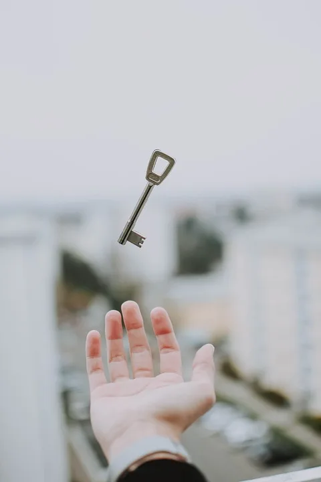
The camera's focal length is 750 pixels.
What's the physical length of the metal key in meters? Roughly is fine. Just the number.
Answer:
0.08
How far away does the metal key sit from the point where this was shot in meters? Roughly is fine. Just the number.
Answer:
0.58
